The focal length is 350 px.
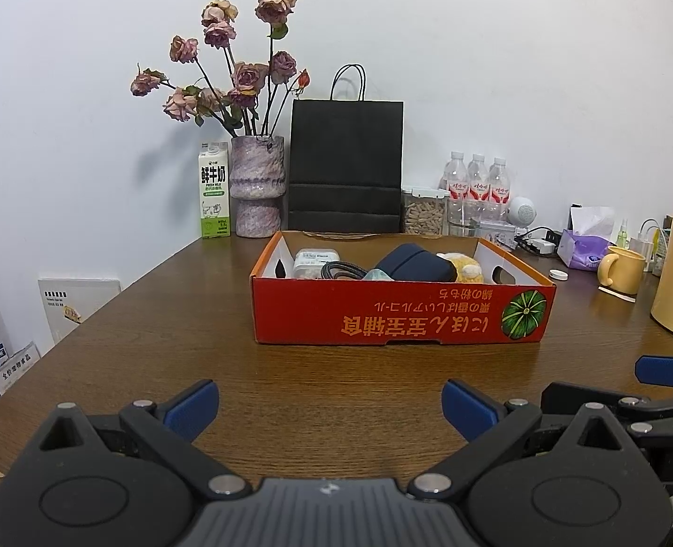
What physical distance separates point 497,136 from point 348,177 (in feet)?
1.439

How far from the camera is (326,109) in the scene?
2.394 ft

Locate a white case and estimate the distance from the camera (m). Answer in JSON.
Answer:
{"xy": [310, 259], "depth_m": 0.481}

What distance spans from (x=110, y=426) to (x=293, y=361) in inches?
9.69

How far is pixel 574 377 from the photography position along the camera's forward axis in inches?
11.31

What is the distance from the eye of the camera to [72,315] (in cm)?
100.5

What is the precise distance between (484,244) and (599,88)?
32.65 inches

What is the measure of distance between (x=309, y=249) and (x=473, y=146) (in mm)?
594

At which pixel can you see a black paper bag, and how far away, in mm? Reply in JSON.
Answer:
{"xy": [346, 166], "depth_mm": 760}

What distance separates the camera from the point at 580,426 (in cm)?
7.0

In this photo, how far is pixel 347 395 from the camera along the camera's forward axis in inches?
10.78

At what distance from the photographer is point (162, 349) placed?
0.328 m

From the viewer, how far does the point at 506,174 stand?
0.830 metres

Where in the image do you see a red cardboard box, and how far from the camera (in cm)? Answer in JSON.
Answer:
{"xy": [404, 317], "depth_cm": 33.5}

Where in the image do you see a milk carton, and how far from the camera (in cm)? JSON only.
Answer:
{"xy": [215, 190], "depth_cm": 79.2}

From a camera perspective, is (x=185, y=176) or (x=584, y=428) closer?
(x=584, y=428)

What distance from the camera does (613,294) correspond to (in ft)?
1.705

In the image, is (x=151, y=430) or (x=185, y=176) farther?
(x=185, y=176)

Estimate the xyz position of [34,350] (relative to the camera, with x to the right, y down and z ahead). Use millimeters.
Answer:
(-1290, 305, 1057)

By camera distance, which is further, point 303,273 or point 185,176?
point 185,176

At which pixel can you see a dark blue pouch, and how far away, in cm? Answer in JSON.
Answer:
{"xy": [416, 261], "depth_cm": 39.5}

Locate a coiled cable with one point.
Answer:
(343, 269)

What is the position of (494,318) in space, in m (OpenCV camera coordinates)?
(0.166, 0.045, 0.341)
